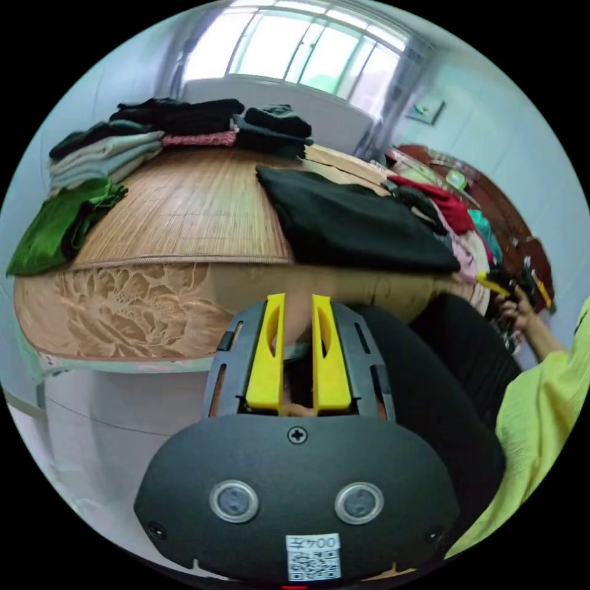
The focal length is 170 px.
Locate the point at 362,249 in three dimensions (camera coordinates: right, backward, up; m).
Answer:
(0.126, -0.317, 0.100)

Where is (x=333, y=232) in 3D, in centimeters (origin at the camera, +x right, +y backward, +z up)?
(6.7, -30.7, 12.7)

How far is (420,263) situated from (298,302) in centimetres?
34.9

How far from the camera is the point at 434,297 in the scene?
1.503 feet

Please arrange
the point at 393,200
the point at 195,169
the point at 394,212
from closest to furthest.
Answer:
the point at 195,169 → the point at 394,212 → the point at 393,200

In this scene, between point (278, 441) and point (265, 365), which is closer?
point (278, 441)

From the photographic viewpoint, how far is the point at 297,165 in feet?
2.276

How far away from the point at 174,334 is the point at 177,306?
56mm

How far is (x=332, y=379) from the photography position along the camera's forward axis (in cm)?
7.0

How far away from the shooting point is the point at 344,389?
6.6 cm

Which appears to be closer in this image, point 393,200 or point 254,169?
point 254,169

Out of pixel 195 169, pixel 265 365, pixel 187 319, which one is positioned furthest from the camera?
pixel 195 169

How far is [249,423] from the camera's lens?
1.89 inches

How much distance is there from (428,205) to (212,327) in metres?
1.259

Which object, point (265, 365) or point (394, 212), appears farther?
point (394, 212)

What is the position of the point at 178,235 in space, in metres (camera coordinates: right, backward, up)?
(-0.207, -0.247, 0.113)

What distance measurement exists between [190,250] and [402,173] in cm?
274.8

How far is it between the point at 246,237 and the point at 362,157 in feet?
10.935

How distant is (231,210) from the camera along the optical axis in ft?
1.066

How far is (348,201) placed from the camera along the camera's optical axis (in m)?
0.449

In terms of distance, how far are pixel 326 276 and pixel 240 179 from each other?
0.411m

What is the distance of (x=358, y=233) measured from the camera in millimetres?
346

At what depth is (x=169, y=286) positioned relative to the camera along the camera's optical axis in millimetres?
222
